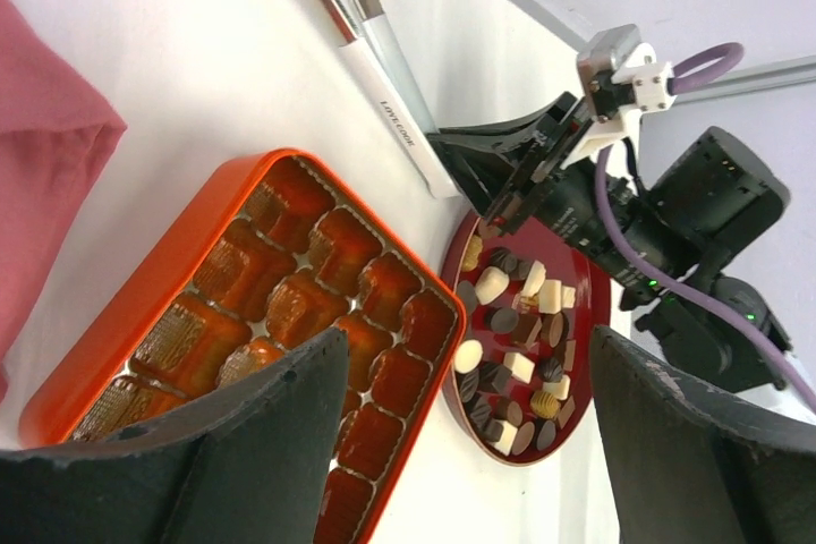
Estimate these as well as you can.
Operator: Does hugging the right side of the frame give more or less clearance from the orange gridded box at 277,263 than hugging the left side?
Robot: More
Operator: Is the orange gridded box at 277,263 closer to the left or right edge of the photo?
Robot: Left
